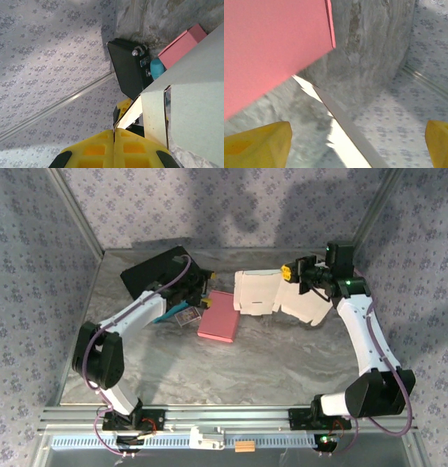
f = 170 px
Which way is the pink box at pixel x=266, y=36, left or right of the gripper jaws? Reply in plain English.
Aligning the TCP with the pink box at pixel x=266, y=36 requires a shift to the left.
How much does the wrist need to advance for the fingertips to be even with the pink box at pixel x=266, y=36? Reply in plain English.
Ignoring sideways offset, the pink box at pixel x=266, y=36 is ahead of the fingertips along the approach axis by 93 mm.
